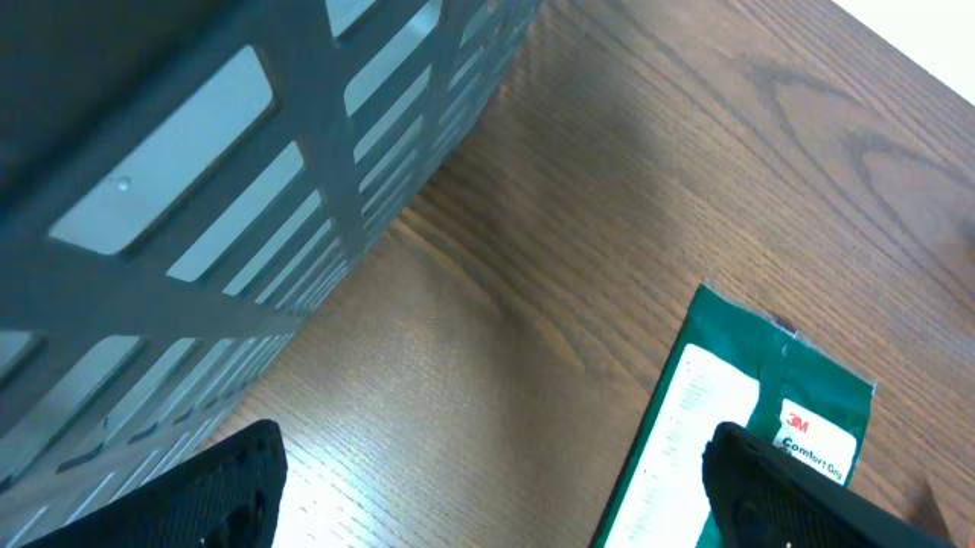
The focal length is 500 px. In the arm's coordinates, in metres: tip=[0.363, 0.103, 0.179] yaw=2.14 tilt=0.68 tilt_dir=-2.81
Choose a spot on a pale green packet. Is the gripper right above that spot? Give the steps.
Pale green packet: pixel (747, 375)
Where the gripper would land: (424, 401)
Error right in the picture ≈ 0.196 m
Error up in the picture ≈ 0.017 m
Picture right, in the arm's axes = (cos(yaw), sin(yaw)) = (cos(2.14), sin(2.14)) = (-0.539, 0.842)
Picture up, in the arm's axes = (-sin(yaw), cos(yaw)) = (-0.842, -0.539)
Move = error right × picture right + error up × picture up = 0.196 × (-0.539, 0.842) + 0.017 × (-0.842, -0.539) = (-0.120, 0.156) m
Target = tip + move = (0.363, 0.103) + (-0.120, 0.156) = (0.243, 0.259) m
Length of the move = √((-0.120)² + 0.156²) = 0.197 m
Lined up (within 0.02 m)? 0.197 ≥ 0.02, so no
